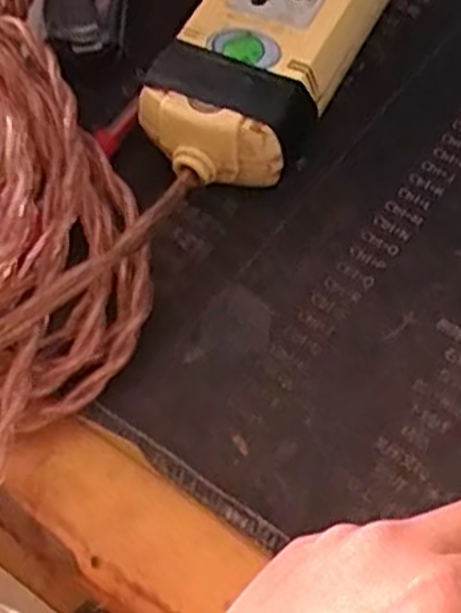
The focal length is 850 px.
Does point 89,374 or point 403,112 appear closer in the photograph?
point 89,374

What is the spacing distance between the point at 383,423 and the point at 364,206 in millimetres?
84

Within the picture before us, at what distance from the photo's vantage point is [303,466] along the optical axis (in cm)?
25.7

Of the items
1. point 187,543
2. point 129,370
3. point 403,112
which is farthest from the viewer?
point 403,112

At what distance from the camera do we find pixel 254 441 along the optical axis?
0.262m

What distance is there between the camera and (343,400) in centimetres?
26.6

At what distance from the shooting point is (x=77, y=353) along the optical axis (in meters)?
0.268

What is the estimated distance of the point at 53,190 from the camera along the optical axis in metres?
0.278

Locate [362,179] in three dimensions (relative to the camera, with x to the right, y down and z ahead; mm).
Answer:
(48, -46, 309)

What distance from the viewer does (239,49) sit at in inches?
11.96

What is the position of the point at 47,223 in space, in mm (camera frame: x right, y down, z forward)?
(-58, -26, 275)

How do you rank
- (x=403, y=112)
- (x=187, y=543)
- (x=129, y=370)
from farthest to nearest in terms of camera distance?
(x=403, y=112), (x=129, y=370), (x=187, y=543)

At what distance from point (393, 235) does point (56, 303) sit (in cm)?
11.8

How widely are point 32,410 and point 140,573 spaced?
0.197ft

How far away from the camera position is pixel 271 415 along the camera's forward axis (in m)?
0.266

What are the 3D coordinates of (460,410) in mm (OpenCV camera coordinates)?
(72, 33, 260)

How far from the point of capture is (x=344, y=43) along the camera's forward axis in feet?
1.030

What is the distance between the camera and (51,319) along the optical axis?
10.46 inches

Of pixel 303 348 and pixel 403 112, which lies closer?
pixel 303 348

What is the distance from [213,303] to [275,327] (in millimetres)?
23

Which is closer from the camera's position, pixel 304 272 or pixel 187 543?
pixel 187 543

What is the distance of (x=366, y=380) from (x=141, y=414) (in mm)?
73

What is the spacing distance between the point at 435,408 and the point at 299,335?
0.051 metres
